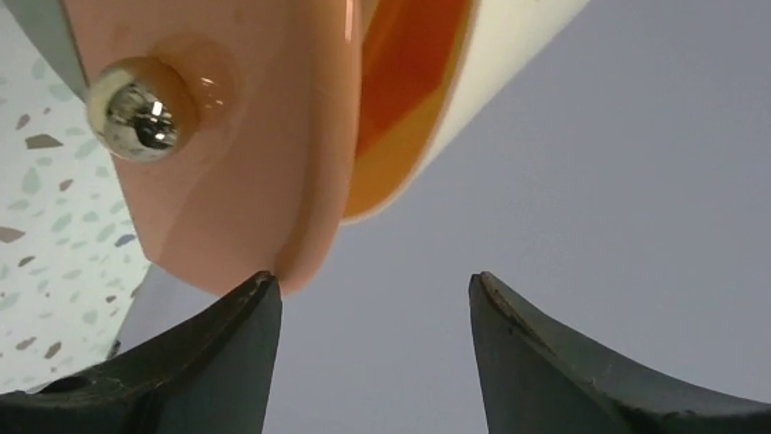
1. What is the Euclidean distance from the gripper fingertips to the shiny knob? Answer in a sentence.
The fingertips are 2.8in from the shiny knob.
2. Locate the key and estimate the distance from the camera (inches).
I don't see any key in this image.
